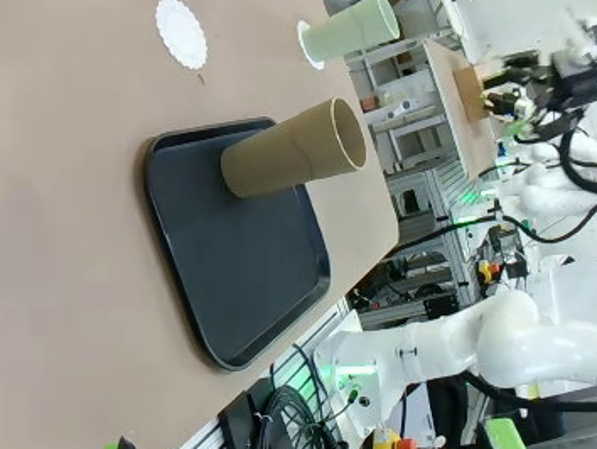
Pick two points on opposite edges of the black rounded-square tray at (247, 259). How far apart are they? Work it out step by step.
Real size ~ 26.3 cm
Edge pixels: (203, 128), (275, 336)
Size in the image = sqrt((275 - 203)**2 + (336 - 128)**2) = 220 px
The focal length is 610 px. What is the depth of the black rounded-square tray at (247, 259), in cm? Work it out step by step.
Depth = focal length * real size / size in the image = 610 * 26.3 / 220 = 72.9 cm
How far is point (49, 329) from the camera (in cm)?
46.4
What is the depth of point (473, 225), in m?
2.397
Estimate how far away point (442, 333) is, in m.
1.079
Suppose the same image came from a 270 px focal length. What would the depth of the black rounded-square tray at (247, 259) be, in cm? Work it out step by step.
Depth = focal length * real size / size in the image = 270 * 26.3 / 220 = 32.3 cm
